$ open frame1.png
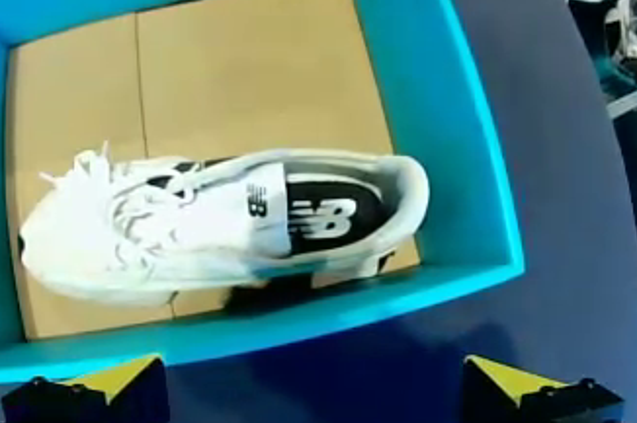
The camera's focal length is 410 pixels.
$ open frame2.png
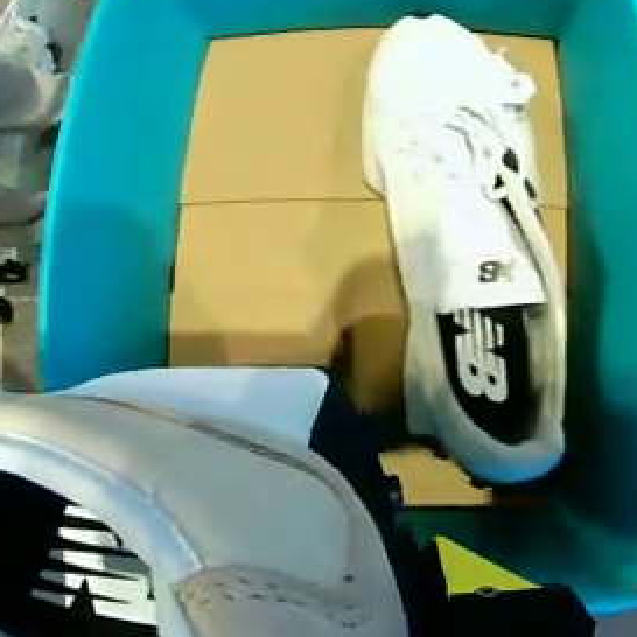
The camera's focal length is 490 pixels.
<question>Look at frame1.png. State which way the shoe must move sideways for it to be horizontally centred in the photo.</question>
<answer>Right.</answer>
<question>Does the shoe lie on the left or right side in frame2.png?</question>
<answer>Right.</answer>
